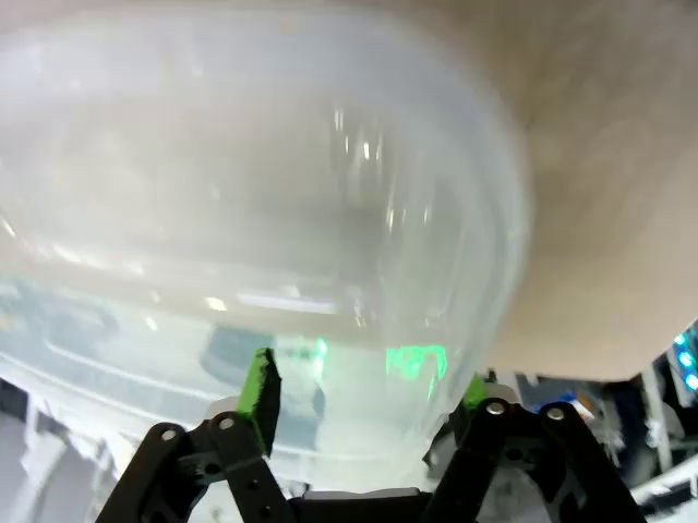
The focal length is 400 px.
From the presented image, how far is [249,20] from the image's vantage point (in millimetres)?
121

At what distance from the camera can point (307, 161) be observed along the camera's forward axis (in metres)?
0.166

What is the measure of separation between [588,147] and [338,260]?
13.4 centimetres

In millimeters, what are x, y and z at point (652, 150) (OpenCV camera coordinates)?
(131, -51, 131)

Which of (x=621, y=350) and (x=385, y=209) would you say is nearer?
(x=385, y=209)

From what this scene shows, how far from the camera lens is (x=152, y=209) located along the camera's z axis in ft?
0.653

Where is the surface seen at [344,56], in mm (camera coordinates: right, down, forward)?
(-2, -77, 129)

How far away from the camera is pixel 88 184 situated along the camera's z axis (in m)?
0.191

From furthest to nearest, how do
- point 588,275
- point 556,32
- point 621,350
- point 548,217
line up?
1. point 621,350
2. point 588,275
3. point 548,217
4. point 556,32

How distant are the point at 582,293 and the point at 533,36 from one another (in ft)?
0.486

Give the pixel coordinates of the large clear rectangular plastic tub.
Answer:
[496, 219]

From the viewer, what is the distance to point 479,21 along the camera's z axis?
0.112 meters

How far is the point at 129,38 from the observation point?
4.98 inches

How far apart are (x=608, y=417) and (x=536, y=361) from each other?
1787 millimetres

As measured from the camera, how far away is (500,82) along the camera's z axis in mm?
127

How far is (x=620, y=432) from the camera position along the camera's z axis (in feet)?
4.681

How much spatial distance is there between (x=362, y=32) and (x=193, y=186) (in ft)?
0.364

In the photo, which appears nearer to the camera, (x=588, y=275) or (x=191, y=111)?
(x=191, y=111)
